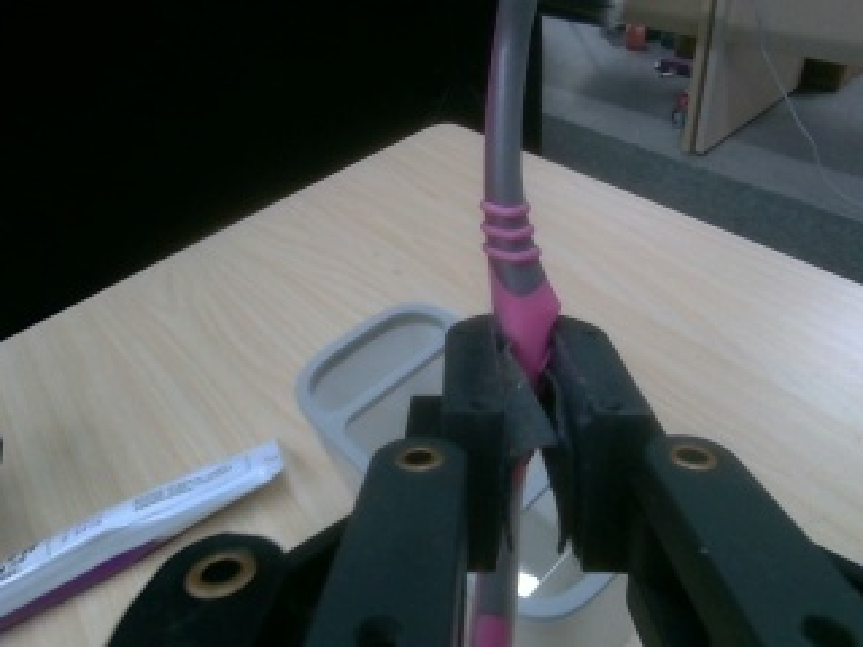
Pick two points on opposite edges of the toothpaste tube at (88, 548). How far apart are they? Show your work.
Real size ≈ 2.9 cm
Edge pixels: (78, 528), (103, 575)
Apparent size = sqrt((103 - 78)^2 + (575 - 528)^2) = 53 px
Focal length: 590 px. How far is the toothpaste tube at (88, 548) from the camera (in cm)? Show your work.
Distance = focal length * real size / apparent size = 590 * 2.9 / 53 = 32.3 cm
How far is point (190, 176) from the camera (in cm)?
91.6
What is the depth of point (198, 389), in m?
0.408
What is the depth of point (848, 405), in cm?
33.2
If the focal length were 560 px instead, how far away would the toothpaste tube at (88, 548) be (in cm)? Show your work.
Distance = focal length * real size / apparent size = 560 * 2.9 / 53 = 30.6 cm
